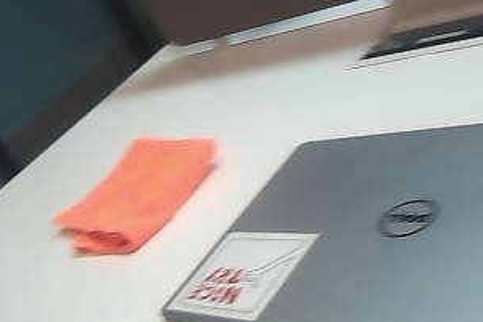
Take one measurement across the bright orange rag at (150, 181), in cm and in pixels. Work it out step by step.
Real size ≈ 16.8 cm
Endpoints: (81, 249), (192, 140)
Apparent size = √((192 - 81)² + (249 - 140)²) = 156 px
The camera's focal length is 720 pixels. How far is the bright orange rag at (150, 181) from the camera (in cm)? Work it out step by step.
Depth = focal length · real size / apparent size = 720 · 16.8 / 156 = 77.5 cm
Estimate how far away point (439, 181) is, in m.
0.515
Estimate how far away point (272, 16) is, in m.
1.019
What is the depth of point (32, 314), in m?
0.704
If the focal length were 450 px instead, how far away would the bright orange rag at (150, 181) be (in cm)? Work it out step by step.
Depth = focal length · real size / apparent size = 450 · 16.8 / 156 = 48.5 cm
